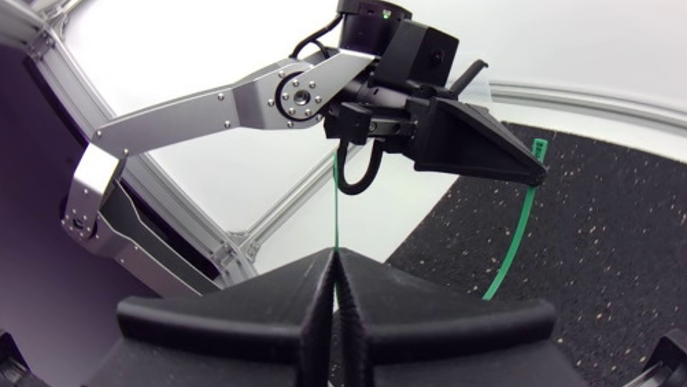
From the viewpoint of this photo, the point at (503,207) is 464 mm away.
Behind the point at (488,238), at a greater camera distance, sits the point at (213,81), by 198 mm.
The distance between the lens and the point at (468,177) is 551 mm.
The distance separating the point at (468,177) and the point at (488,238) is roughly 147 mm.
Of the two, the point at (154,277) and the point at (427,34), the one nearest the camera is the point at (427,34).
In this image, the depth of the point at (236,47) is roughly 643 mm.
